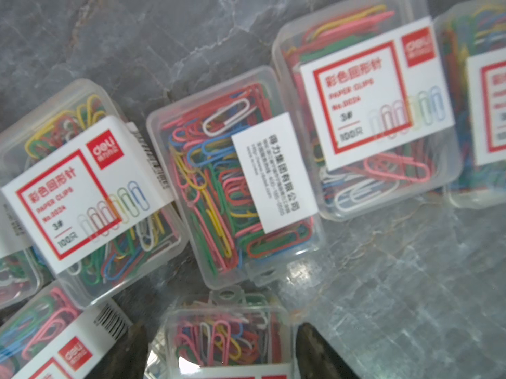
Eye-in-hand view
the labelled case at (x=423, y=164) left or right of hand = right
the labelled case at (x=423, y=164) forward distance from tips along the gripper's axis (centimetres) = 2.0
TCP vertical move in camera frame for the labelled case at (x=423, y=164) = up
